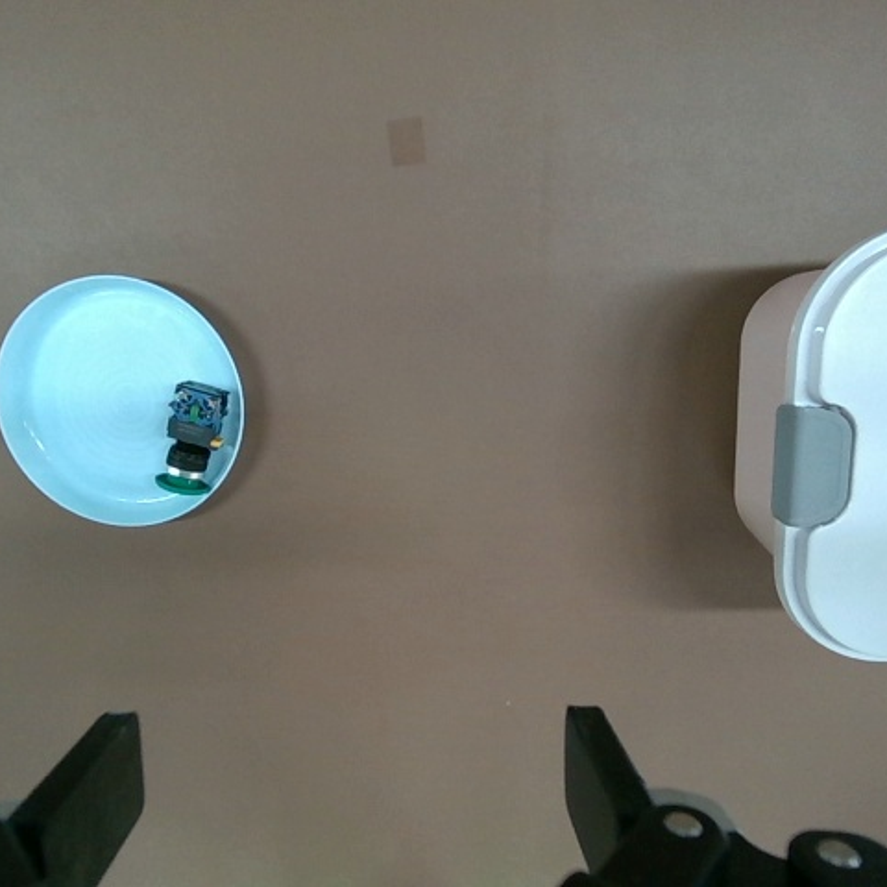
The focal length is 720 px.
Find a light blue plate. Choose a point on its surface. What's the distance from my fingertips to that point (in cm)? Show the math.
Where the fingertips would meet: pixel (358, 722), depth ≈ 16.4 cm
Light blue plate: pixel (95, 355), depth ≈ 52.7 cm
Forward = object depth - fingertip depth = 52.7 - 16.4 = 36.3 cm
Right of the fingertips ≈ -21.7 cm
Down from the fingertips ≈ -13.3 cm
Straight-line distance = √(forward² + right² + down²) = √(36.3² + (-21.7)² + (-13.3)²) = 44.3 cm
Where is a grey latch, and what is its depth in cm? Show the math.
Location: (814, 435)
Edges: (810, 524), (815, 406)
Apparent size = √((815 - 810)² + (524 - 406)²) = 118 px
Physical size ≈ 6.2 cm
Depth = focal length × physical size / apparent size = 720 × 6.2 / 118 = 37.8 cm
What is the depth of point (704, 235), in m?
0.49
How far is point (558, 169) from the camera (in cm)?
48.4
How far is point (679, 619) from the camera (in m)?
0.56
